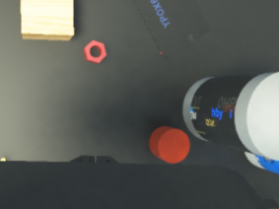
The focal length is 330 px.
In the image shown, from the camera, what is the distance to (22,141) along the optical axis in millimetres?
259

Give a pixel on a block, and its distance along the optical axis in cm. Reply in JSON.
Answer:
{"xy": [46, 12], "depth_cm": 23.5}

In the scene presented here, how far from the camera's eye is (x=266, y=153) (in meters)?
0.219

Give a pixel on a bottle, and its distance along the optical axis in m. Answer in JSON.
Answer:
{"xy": [269, 114], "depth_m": 0.207}

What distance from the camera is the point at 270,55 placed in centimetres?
33.2

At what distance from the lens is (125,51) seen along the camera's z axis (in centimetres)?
28.4

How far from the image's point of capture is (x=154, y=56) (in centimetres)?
29.2

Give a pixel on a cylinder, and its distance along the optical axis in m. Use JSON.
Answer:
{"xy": [170, 144], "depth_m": 0.277}

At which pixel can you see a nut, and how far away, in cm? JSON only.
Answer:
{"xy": [97, 45], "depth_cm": 26.8}
